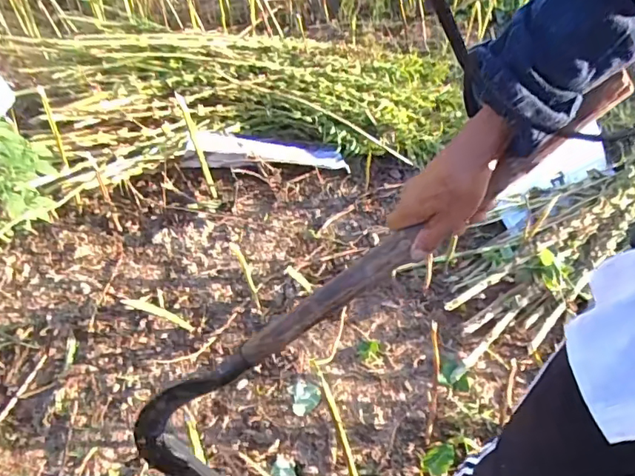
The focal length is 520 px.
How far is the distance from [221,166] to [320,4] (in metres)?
1.050

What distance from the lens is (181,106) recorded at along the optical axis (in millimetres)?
1583

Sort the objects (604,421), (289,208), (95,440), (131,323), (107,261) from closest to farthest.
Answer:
(604,421), (95,440), (131,323), (107,261), (289,208)

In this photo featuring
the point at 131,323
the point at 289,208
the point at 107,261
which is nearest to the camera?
the point at 131,323

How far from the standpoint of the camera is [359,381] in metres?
1.175

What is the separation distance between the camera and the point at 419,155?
1620 millimetres

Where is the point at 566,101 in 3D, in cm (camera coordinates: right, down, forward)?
(19.5, -10.8, 40.7)

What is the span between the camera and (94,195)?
1.536 meters

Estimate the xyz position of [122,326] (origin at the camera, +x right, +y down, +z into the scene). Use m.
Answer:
(-0.475, 0.215, 1.259)

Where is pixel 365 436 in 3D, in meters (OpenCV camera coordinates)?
(0.102, 0.422, 1.086)

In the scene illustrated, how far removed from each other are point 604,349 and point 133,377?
39.38 inches

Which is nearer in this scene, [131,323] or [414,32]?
[131,323]

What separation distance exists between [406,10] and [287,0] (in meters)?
0.496

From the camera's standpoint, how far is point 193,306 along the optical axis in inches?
51.65

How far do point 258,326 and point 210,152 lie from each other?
1.937ft

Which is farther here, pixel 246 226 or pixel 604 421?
pixel 246 226

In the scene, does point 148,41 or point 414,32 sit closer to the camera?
point 148,41

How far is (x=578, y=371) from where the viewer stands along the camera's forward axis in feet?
1.546

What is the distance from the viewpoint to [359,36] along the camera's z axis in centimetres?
202.5

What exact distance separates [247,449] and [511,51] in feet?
3.007

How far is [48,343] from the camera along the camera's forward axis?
1197 mm

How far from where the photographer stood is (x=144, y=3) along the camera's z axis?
2.541m

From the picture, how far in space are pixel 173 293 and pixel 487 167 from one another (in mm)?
1045
